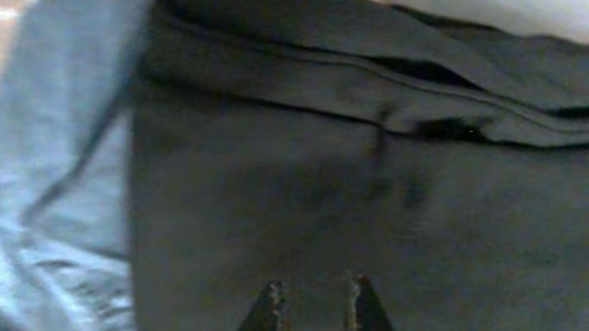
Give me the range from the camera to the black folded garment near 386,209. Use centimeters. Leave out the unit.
16.6
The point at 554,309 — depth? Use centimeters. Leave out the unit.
17.3
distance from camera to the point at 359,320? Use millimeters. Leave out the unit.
75
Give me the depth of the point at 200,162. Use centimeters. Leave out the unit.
16.3
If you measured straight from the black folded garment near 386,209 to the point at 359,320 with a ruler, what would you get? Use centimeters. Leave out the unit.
9.5
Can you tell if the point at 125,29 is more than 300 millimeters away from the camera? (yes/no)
No
